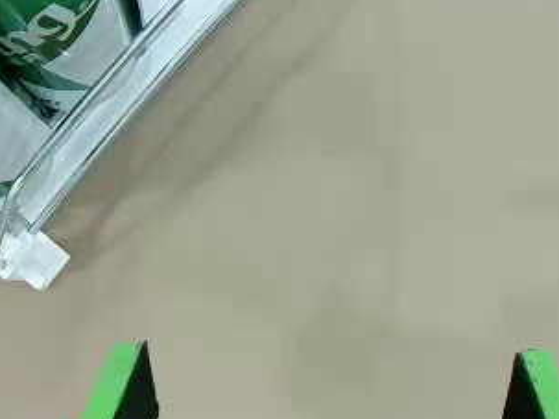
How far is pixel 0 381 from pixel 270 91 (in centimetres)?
16.4

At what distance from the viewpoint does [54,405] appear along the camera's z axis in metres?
0.251

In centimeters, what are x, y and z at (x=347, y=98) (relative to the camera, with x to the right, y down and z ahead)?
(2.8, -4.6, 27.3)

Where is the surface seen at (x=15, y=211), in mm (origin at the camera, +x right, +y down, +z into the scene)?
(-98, 1, 234)

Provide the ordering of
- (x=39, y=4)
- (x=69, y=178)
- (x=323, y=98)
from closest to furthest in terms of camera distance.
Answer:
1. (x=39, y=4)
2. (x=69, y=178)
3. (x=323, y=98)

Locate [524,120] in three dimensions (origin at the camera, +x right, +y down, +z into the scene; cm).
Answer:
(10.9, -3.9, 27.9)

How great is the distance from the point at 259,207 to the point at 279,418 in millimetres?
85

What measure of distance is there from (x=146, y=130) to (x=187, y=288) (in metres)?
0.066

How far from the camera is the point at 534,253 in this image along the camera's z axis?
274 mm

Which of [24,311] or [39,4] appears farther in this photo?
[24,311]

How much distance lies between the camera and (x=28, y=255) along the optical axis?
0.243 meters

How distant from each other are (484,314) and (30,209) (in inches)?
7.41

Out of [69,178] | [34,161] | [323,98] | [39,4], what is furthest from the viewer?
[323,98]

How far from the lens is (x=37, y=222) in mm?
243

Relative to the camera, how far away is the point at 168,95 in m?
0.267

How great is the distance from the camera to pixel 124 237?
10.25 inches

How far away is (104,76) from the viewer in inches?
8.31

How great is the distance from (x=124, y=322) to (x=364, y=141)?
0.122 m

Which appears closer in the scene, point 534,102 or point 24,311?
point 24,311

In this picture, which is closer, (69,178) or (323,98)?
(69,178)

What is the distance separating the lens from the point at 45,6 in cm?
15.7

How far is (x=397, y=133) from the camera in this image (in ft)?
0.898

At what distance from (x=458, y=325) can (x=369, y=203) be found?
6.3 centimetres
